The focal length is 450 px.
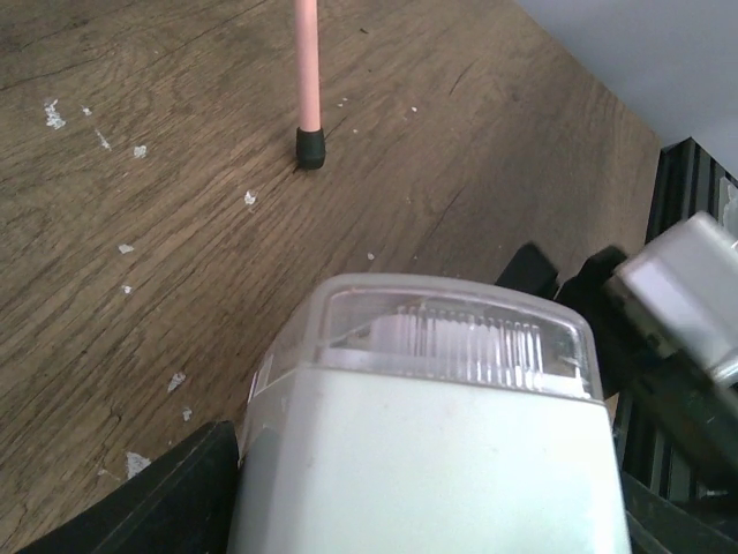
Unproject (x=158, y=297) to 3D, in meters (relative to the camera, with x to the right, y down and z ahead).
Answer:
(-0.112, 0.008, 0.234)

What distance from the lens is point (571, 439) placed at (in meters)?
0.068

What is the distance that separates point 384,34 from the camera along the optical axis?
1.333 feet

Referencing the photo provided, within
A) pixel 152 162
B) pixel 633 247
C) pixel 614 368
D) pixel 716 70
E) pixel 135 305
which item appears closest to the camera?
pixel 614 368

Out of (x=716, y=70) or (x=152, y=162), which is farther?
(x=716, y=70)

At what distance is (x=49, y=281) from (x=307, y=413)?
20.8 cm

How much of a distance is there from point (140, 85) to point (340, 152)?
134mm

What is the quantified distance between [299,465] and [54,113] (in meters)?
0.275

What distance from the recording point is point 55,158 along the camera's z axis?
239 millimetres

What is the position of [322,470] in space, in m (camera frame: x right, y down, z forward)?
(-0.007, 0.027, 0.064)

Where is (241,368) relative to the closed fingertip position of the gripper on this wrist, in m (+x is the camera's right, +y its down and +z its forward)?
(-0.070, 0.012, 0.143)

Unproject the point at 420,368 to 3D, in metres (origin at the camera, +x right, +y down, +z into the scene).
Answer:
(0.007, 0.014, 0.071)

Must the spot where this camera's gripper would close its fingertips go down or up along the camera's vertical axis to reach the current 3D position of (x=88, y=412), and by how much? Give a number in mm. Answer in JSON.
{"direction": "down", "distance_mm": 25}

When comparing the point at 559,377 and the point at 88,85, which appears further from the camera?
the point at 88,85

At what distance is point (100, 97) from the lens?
0.864ft

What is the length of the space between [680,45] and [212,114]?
56.3 centimetres

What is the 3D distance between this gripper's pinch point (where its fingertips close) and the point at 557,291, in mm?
139

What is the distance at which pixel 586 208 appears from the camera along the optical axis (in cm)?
43.8

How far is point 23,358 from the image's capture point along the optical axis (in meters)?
0.199

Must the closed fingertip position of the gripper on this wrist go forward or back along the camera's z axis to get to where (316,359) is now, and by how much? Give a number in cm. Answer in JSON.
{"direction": "back", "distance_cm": 2.3}

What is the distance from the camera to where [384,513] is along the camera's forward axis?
0.203 feet

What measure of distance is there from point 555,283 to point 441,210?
164mm

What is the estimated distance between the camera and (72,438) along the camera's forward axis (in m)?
0.195

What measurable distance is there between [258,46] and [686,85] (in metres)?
0.538

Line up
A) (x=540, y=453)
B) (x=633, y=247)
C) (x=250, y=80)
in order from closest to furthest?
(x=540, y=453) → (x=250, y=80) → (x=633, y=247)

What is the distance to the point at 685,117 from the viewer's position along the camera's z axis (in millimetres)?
590

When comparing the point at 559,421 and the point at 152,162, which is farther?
the point at 152,162
